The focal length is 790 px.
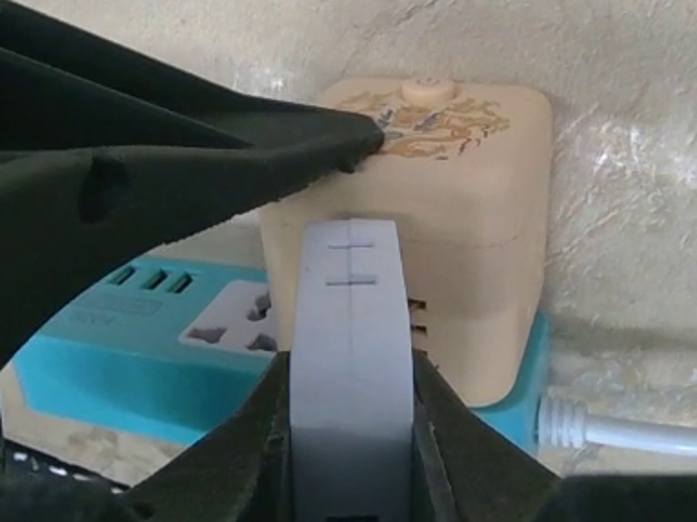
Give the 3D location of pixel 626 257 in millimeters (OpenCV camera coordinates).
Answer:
(73, -1, 205)

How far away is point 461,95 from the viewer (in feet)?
0.597

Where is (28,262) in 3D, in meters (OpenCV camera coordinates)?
(-0.035, 0.000, 0.086)

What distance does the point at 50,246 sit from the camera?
0.090 metres

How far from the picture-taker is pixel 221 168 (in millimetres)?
118

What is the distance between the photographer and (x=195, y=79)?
0.151 metres

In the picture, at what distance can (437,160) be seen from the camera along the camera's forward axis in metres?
0.155

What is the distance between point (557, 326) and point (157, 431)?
4.50 inches

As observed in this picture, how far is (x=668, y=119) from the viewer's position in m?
0.183

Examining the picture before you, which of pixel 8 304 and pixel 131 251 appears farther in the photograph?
pixel 131 251

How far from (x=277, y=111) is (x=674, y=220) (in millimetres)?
105

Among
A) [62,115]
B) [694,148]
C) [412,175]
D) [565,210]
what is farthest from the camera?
[565,210]

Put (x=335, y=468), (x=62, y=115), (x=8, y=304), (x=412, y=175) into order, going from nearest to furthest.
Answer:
(x=8, y=304) < (x=335, y=468) < (x=62, y=115) < (x=412, y=175)

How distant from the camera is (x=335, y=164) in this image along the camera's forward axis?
14.5cm

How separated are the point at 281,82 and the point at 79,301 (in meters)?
0.086

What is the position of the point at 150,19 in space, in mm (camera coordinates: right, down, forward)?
(-56, -68, 220)

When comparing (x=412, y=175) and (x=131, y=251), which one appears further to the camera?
(x=412, y=175)

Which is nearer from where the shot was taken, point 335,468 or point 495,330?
point 335,468

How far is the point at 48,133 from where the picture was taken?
0.420 feet

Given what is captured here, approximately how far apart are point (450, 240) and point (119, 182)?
75 millimetres

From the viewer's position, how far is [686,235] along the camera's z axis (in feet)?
0.642

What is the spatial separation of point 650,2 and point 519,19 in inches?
1.16
